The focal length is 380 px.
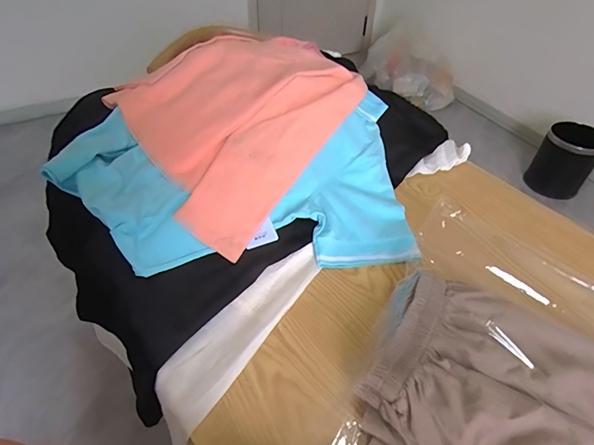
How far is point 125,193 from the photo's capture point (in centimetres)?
51.1

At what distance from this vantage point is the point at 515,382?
1.205 ft

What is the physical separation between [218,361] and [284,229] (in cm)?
19.9

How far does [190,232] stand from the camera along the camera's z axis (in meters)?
0.51

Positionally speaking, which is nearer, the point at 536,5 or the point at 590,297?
the point at 590,297

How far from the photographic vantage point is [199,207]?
52.1cm

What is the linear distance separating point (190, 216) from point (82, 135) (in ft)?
0.65

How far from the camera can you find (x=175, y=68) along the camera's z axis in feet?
2.18

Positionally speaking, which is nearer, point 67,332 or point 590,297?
point 590,297

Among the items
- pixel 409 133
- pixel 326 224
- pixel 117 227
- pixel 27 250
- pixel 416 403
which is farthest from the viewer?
pixel 27 250

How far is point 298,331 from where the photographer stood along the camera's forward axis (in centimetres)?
45.3

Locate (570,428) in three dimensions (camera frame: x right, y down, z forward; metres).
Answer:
(0.230, 0.174, 0.332)

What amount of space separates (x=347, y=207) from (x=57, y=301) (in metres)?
1.20

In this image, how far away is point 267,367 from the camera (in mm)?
422

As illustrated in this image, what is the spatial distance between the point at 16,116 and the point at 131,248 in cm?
216.0

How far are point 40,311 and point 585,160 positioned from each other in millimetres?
2260

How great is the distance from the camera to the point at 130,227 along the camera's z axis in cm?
48.8

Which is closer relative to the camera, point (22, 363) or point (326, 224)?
point (326, 224)

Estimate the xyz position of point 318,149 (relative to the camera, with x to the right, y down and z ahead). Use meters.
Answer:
(0.034, -0.113, 0.595)

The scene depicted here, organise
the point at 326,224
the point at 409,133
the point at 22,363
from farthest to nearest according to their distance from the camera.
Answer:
the point at 22,363 → the point at 409,133 → the point at 326,224

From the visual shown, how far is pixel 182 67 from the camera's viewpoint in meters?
0.67

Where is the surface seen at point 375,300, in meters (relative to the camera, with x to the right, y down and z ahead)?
(0.095, 0.094, 0.469)

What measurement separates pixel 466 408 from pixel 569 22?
2500 millimetres
